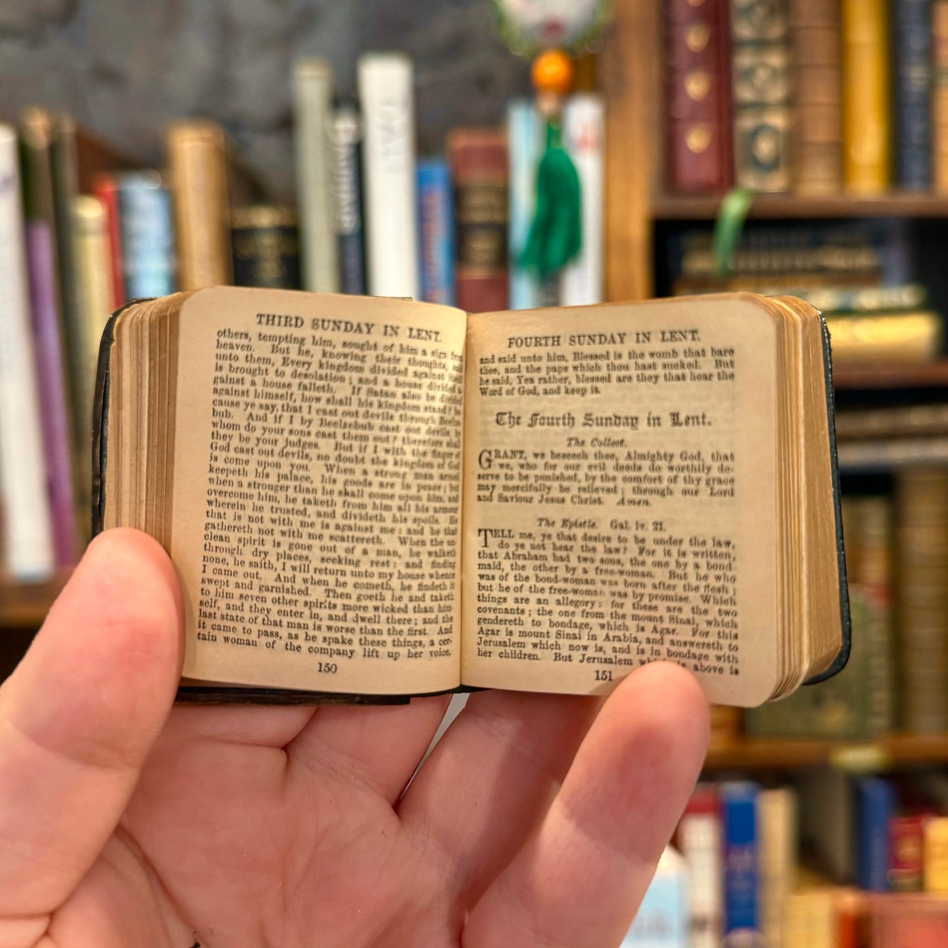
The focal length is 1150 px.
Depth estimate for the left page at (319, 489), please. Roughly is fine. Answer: 15 centimetres
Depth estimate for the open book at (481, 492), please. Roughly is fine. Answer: 16 centimetres
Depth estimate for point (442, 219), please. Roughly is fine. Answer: 22 centimetres
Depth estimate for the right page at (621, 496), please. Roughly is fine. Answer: 15 centimetres
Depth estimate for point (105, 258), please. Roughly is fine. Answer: 22 centimetres
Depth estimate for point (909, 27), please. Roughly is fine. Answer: 22 centimetres
